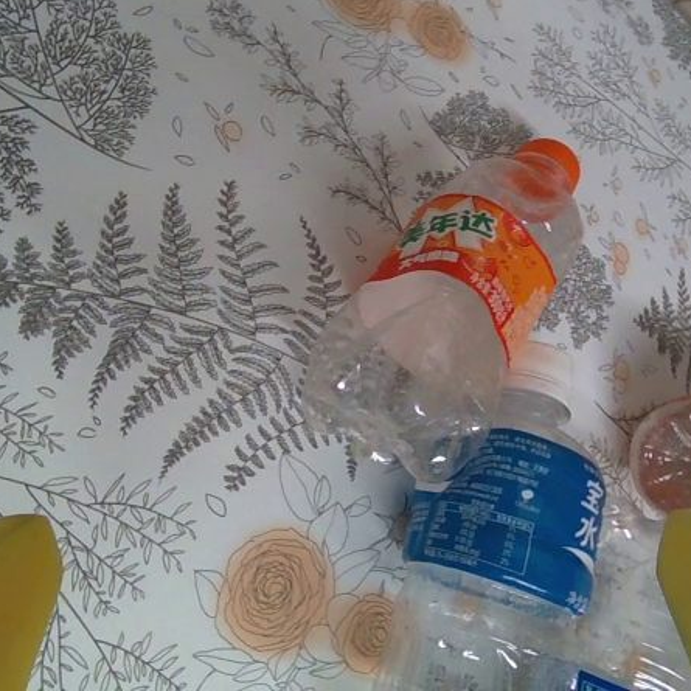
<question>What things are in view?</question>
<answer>There are clear plastic bottles, including ones with orange and blue labels, a patterned surface and two yellow gripper tips.</answer>
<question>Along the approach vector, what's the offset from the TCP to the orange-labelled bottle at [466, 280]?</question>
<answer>0.101 metres</answer>
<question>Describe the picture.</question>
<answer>Clear plastic bottles lie in a pile on a white surface patterned with ferns and flowers, with two yellow gripper tips at the lower edges.</answer>
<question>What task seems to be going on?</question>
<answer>The gripper seems to be picking up or sorting plastic bottles.</answer>
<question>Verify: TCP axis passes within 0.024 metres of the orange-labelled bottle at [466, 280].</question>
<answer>No</answer>
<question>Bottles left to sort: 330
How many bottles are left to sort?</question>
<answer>330 bottles</answer>
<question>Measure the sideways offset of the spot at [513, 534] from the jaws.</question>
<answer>Right 0.047 metres</answer>
